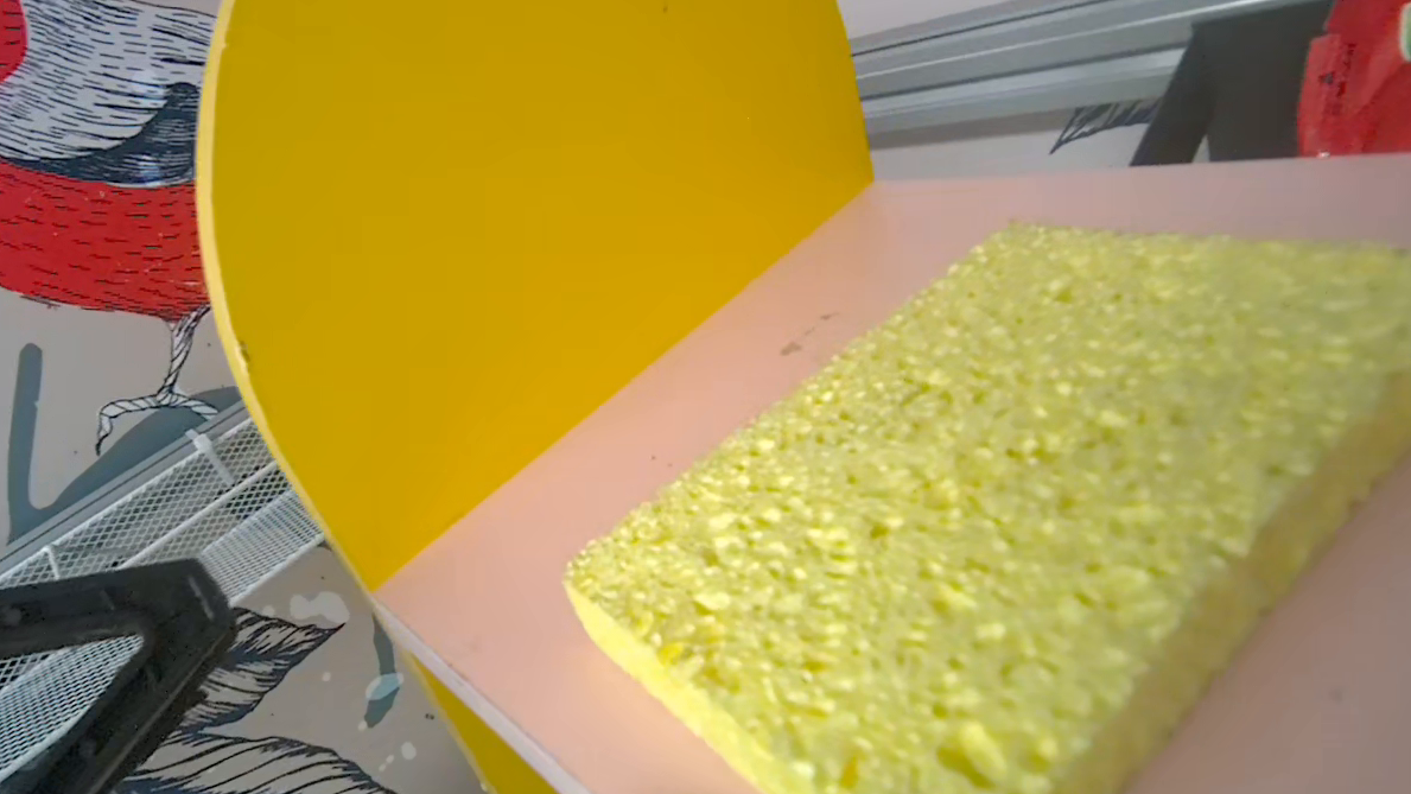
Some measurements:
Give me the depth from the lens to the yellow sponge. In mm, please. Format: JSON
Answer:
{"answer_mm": 101}
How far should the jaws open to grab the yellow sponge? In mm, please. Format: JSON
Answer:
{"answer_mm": 77}
